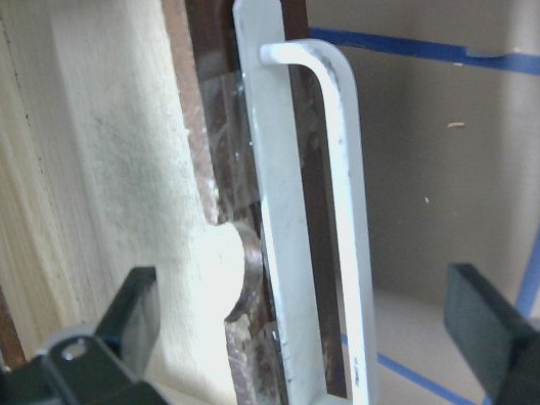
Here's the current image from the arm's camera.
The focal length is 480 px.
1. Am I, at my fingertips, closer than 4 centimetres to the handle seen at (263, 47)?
No
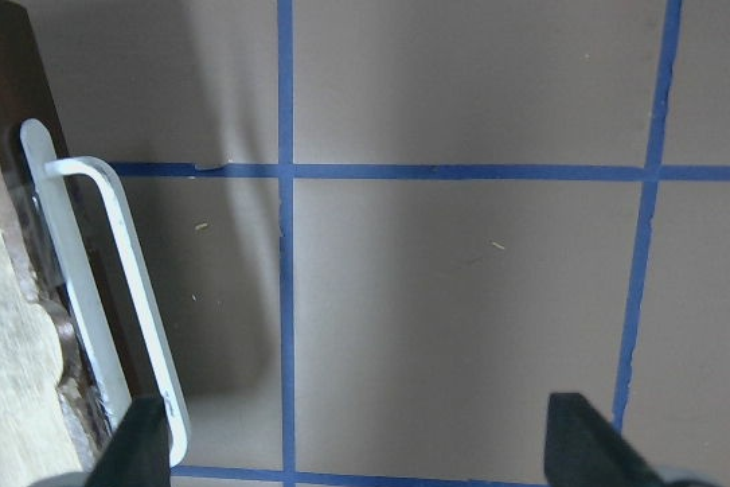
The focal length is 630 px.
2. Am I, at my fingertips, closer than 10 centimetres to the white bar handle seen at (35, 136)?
No
